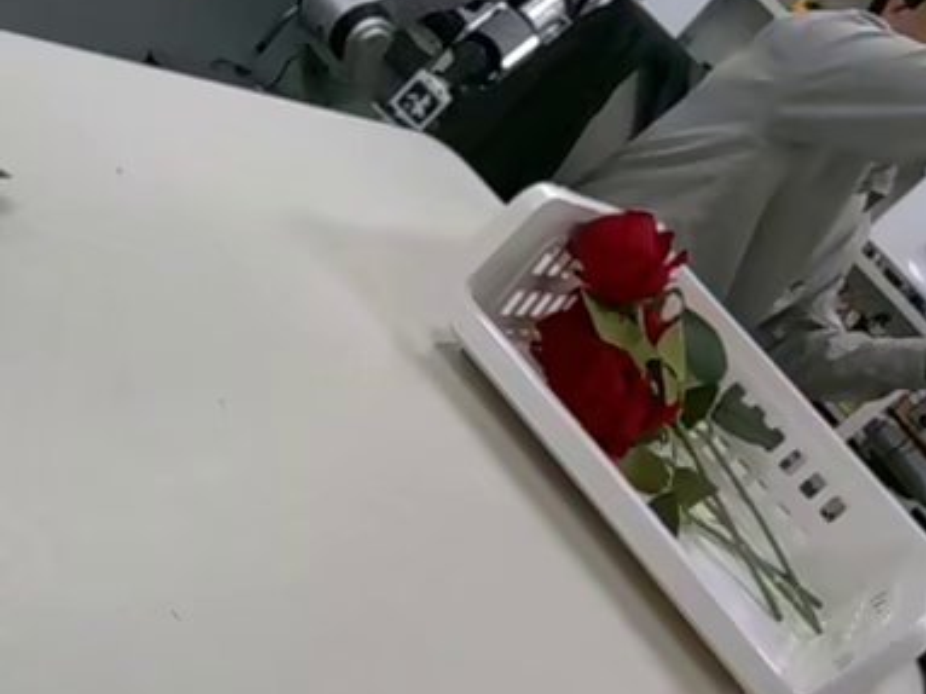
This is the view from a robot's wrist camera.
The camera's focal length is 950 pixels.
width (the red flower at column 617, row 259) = 0.07 m
